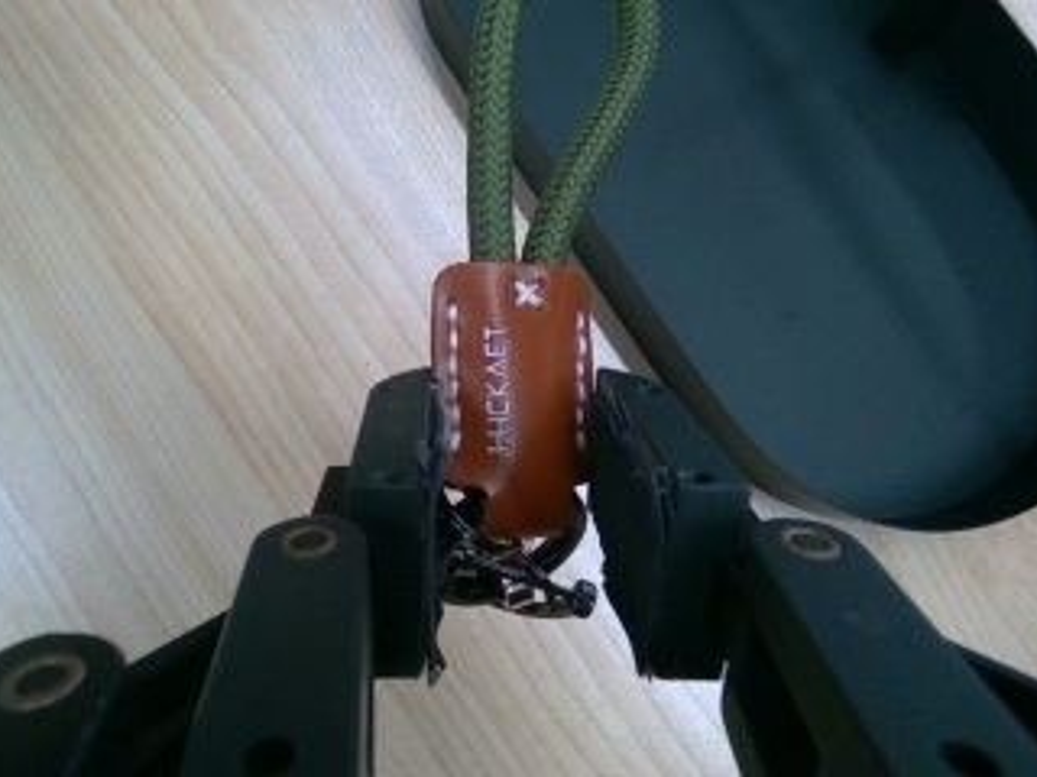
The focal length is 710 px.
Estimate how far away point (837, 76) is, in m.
0.25
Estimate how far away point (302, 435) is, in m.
0.23
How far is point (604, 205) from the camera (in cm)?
24.1
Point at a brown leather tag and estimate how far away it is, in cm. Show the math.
Position in the image: (510, 309)
Edges: (512, 263), (512, 539)
Apparent size = 539 − 263 = 276 px
Physical size ≈ 3.8 cm
Depth = focal length × physical size / apparent size = 710 × 3.8 / 276 = 9.8 cm
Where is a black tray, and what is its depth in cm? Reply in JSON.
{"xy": [860, 241], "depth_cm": 24.4}
